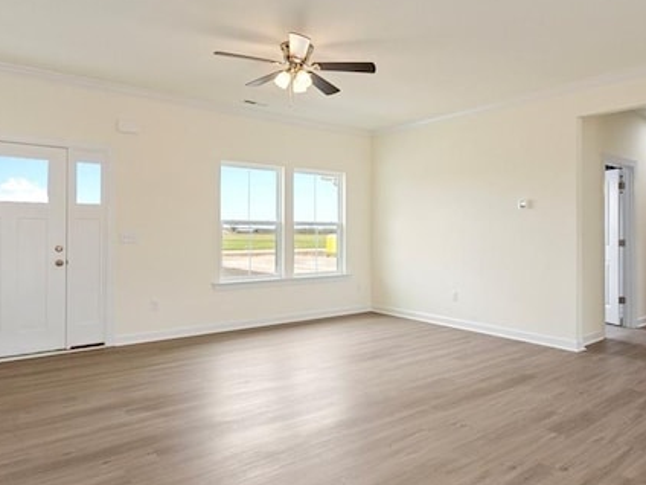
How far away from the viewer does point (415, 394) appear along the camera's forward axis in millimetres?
3737

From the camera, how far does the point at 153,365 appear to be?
185 inches

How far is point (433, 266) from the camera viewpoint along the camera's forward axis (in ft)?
21.7

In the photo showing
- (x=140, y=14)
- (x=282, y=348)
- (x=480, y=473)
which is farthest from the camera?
(x=282, y=348)

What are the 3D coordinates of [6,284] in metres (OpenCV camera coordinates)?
(-3.02, 0.40, 4.93)

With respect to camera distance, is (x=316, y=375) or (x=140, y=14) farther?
(x=316, y=375)

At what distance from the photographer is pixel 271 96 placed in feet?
18.4

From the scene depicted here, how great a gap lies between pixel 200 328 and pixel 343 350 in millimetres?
1901

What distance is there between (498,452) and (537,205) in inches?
133

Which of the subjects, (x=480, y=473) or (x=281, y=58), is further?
(x=281, y=58)

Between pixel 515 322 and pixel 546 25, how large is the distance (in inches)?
132

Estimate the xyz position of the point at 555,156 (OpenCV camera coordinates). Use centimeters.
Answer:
(254, -94, 516)

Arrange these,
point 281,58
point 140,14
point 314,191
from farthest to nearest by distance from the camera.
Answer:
point 314,191, point 281,58, point 140,14

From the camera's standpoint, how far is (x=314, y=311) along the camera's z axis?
6.97 meters

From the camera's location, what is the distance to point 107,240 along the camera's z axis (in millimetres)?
5402

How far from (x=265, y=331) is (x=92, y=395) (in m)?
2.50

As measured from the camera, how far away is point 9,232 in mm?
4918

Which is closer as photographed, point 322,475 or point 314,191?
point 322,475

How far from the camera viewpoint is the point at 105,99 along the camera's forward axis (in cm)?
536

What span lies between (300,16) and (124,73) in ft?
7.81

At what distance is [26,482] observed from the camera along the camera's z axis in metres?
2.57

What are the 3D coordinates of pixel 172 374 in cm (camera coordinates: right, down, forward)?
(-129, 114, 438)

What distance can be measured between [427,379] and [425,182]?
3.28m
